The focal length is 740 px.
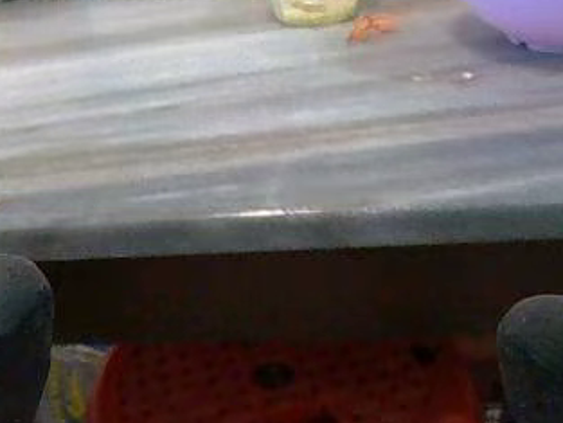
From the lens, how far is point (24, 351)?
0.282ft

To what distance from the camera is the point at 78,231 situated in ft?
0.940

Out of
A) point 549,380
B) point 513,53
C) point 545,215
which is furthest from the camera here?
point 513,53

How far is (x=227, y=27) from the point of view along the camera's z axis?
48.1cm

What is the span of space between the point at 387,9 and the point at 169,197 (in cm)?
23.9

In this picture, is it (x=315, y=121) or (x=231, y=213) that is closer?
(x=231, y=213)

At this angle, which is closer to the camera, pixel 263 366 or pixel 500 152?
pixel 500 152

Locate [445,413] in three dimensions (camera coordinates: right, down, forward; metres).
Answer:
(0.117, 0.145, 0.522)

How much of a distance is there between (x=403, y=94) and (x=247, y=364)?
11.59 inches

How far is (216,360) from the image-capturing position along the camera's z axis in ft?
1.901

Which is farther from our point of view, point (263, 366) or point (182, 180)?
point (263, 366)

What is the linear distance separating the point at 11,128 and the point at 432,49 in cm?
22.5

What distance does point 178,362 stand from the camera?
581 millimetres

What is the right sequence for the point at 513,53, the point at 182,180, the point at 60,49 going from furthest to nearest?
the point at 60,49 > the point at 513,53 > the point at 182,180

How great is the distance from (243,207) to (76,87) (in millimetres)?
188

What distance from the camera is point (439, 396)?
1.740ft

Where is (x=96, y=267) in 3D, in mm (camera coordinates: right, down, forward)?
(-76, 23, 296)

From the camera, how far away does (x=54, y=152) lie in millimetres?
346

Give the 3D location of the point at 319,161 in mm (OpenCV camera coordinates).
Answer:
(15, -20, 303)

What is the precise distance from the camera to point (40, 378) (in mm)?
95

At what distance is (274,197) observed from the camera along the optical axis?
28.3 centimetres

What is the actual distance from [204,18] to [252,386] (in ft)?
0.887

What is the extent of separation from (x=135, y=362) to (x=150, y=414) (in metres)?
0.060
